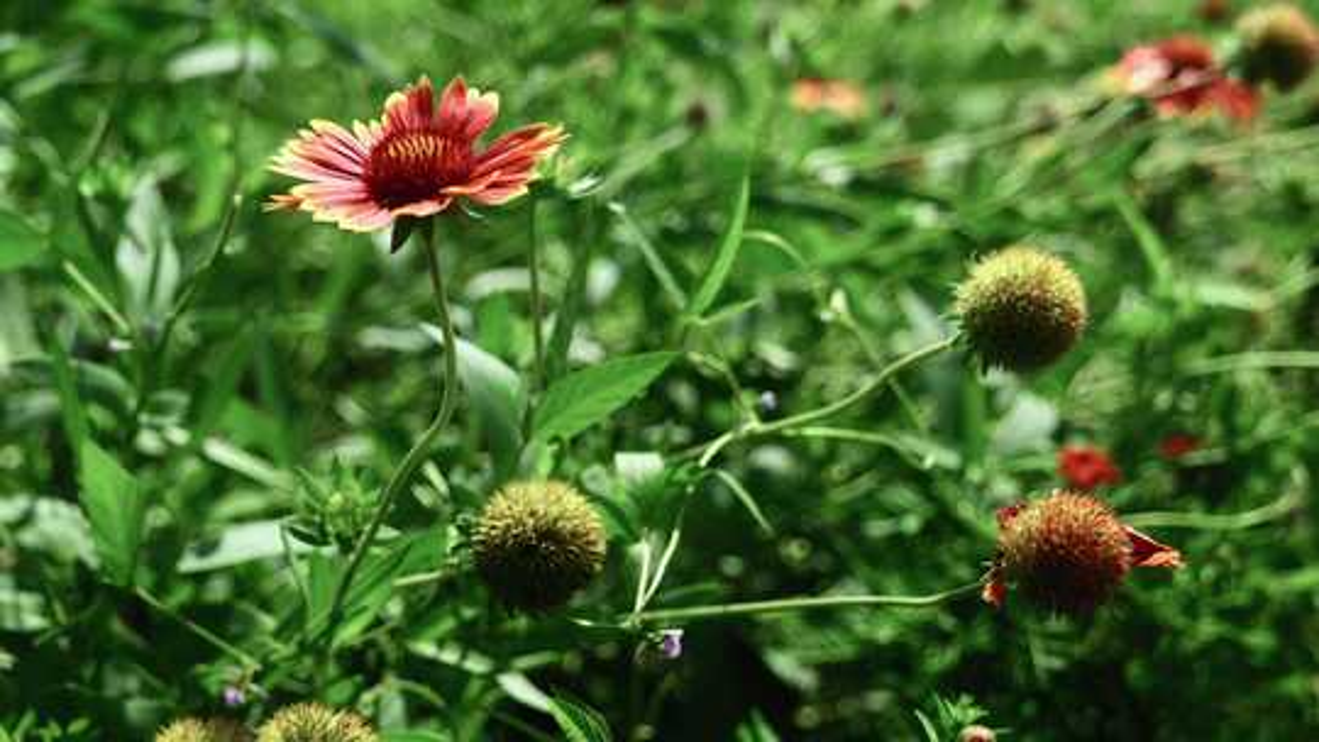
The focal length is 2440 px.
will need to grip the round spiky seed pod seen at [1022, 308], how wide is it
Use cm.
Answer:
For the round spiky seed pod seen at [1022, 308], the width is 2.5 cm.
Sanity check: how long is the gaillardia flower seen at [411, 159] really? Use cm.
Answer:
A ruler laid along the gaillardia flower seen at [411, 159] would read about 5.9 cm.
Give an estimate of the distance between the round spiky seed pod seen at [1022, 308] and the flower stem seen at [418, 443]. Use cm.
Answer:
Taking depth into account, the round spiky seed pod seen at [1022, 308] and the flower stem seen at [418, 443] are 12.9 cm apart.
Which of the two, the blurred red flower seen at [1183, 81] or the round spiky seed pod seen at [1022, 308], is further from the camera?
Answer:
Of the blurred red flower seen at [1183, 81] and the round spiky seed pod seen at [1022, 308], the camera is farther from the blurred red flower.
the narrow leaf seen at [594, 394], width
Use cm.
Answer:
To grasp the narrow leaf seen at [594, 394], the gripper must open about 1.1 cm.
